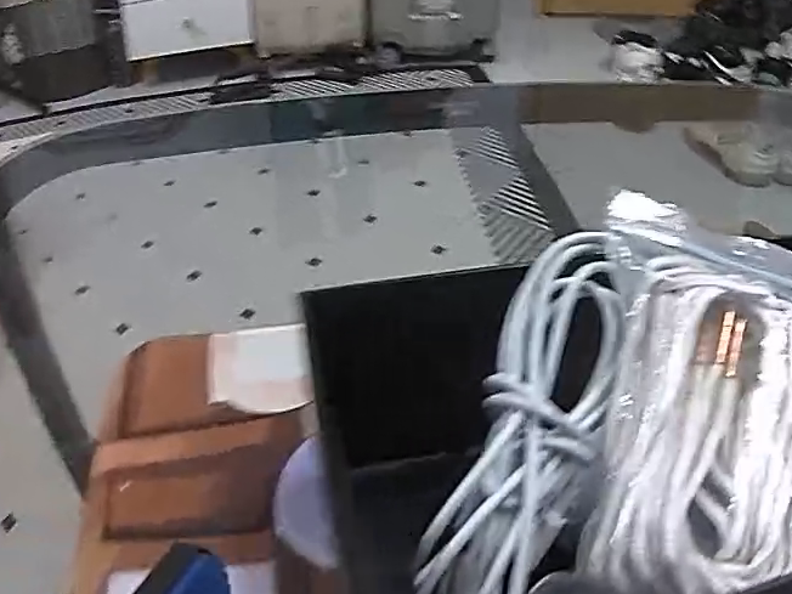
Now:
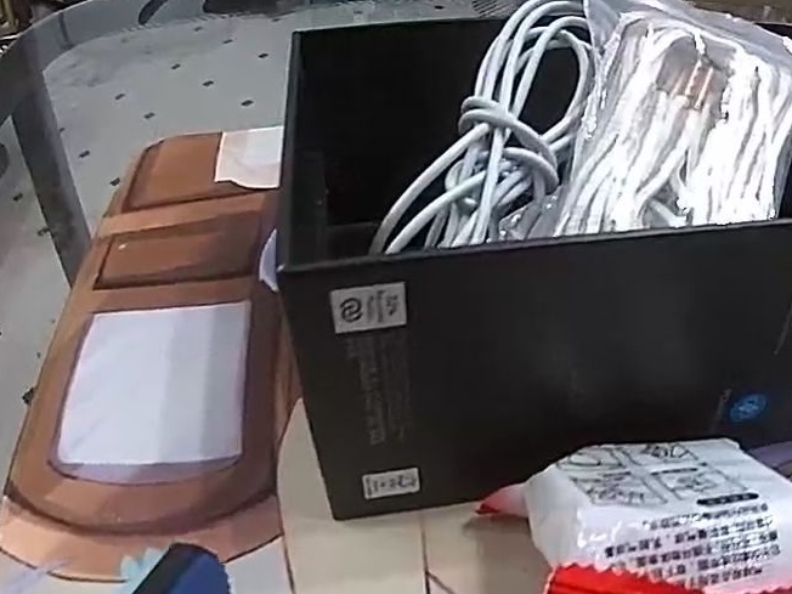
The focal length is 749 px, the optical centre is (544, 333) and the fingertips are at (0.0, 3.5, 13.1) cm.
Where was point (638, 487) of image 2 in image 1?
out of view
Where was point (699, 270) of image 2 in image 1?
out of view
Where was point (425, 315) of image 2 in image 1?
out of view
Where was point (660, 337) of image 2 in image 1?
out of view
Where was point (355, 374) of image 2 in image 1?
out of view
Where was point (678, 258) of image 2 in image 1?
out of view
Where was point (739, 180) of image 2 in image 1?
[778, 454]
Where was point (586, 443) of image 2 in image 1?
out of view
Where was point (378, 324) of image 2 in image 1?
out of view
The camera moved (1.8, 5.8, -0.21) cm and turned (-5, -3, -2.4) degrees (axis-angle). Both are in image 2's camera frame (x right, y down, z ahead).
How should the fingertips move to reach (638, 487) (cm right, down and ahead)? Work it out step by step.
Same point in image 1: out of view, so can't triangulate
Depth by eye ≈ 13.7 cm
Right of the camera = (x − centre x) × depth / focal length = (638 − 544) × 13.7 / 749 = 1.7 cm
Down from the camera = (y − centre y) × depth / focal length = (487 − 333) × 13.7 / 749 = 2.8 cm
From the fingertips = (right, down, depth) − fingertips = (1.7, 2.8, 13.7) − (0.0, 3.5, 13.1) = (1.7, -0.7, 0.6) cm
Would the fingertips close on that exact spot? maybe
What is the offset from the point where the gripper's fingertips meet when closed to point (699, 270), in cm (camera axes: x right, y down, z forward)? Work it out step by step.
Same point in image 1: out of view, so can't triangulate
Depth by eye ≈ 14.3 cm
Right of the camera = (x − centre x) × depth / focal length = (699 − 544) × 14.3 / 749 = 3.0 cm
Down from the camera = (y − centre y) × depth / focal length = (270 − 333) × 14.3 / 749 = -1.2 cm
From the fingertips = (right, down, depth) − fingertips = (3.0, -1.2, 14.3) − (0.0, 3.5, 13.1) = (3.0, -4.7, 1.2) cm
Would the fingertips close on that exact spot? no
